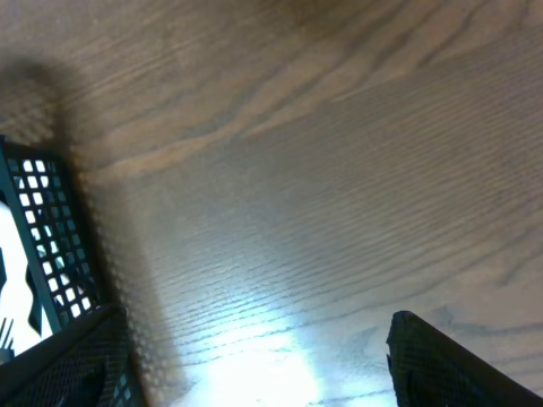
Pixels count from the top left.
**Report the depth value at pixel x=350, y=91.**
~11 in.

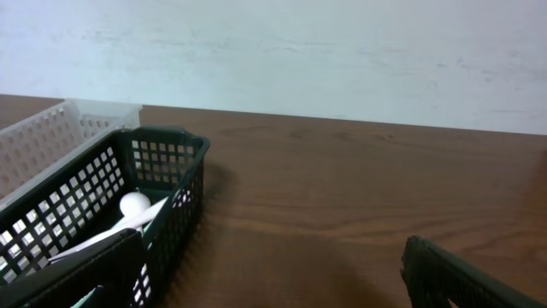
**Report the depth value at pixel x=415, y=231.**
~13 in.

